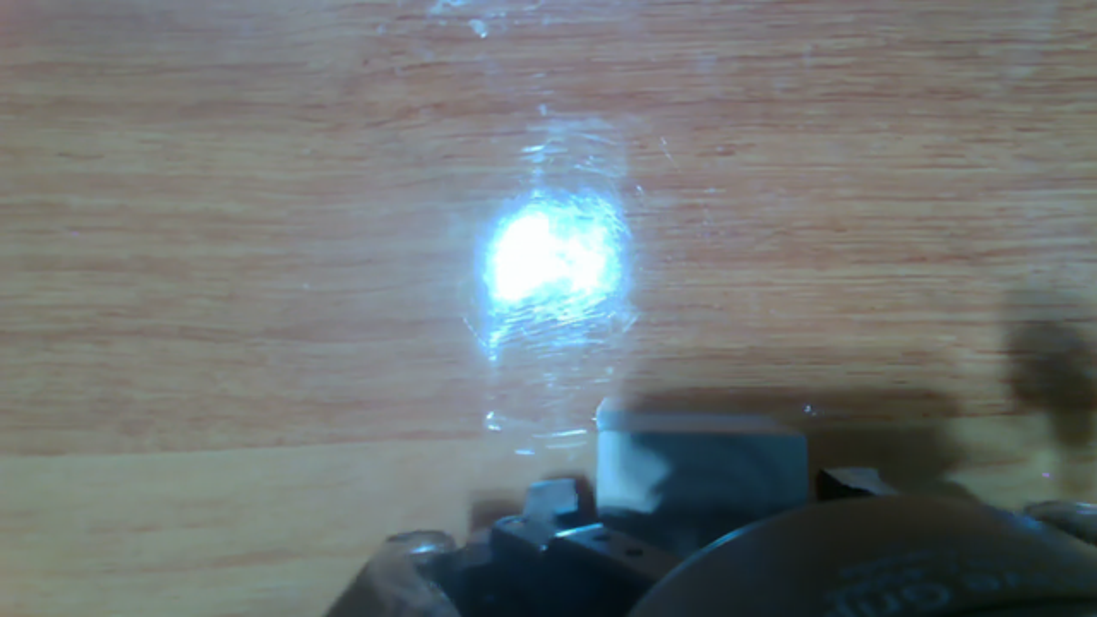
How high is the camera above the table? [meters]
0.234

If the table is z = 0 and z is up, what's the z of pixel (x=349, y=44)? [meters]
0.000

